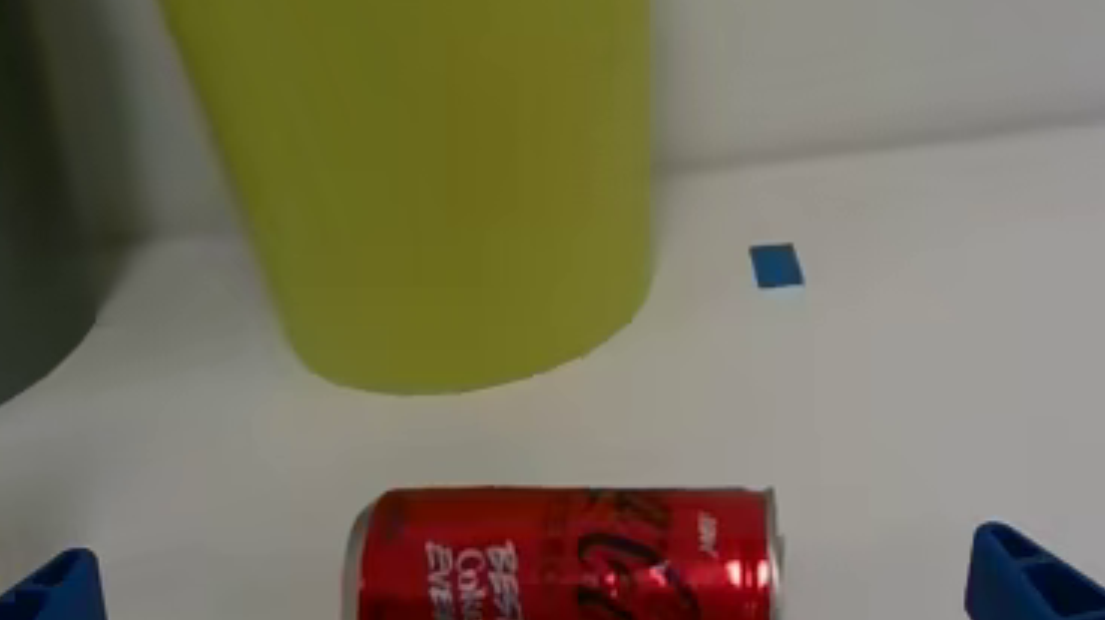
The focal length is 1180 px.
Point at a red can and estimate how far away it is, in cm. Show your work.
Position in the image: (429, 597)
Edges: (345, 600), (780, 600)
Span in pixels = 780 - 345 = 435 px
Real span ≈ 10.3 cm
Depth = focal length × real span / span in pixels = 1180 × 10.3 / 435 = 27.9 cm
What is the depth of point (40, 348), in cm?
48.3
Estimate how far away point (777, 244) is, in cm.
50.8
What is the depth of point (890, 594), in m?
0.318
